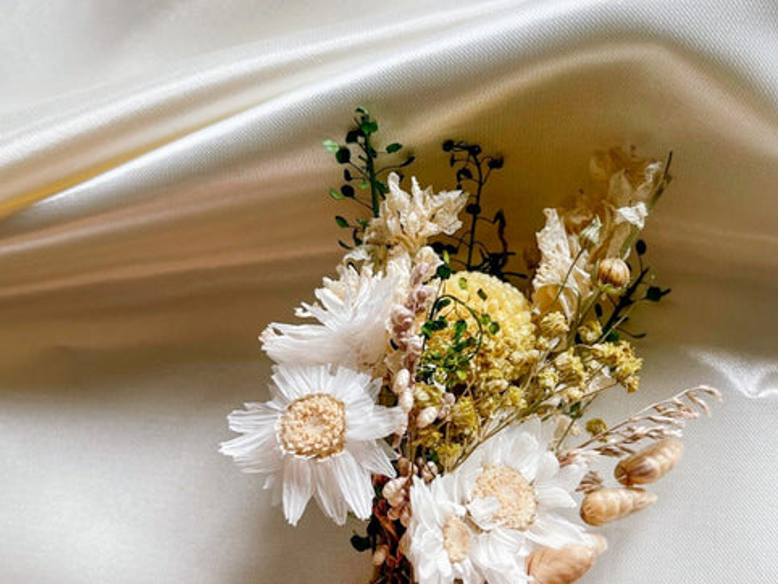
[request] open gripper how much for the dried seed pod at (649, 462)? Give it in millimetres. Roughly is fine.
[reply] 6 millimeters
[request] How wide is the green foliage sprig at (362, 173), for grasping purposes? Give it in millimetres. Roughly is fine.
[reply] 14 millimeters
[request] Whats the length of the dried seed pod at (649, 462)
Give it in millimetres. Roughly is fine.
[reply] 13 millimeters
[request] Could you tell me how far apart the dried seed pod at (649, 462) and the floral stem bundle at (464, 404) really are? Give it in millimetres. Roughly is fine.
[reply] 36 millimeters
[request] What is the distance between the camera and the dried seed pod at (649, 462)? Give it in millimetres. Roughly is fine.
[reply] 254 millimeters
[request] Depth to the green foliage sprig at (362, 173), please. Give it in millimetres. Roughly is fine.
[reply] 279 millimeters
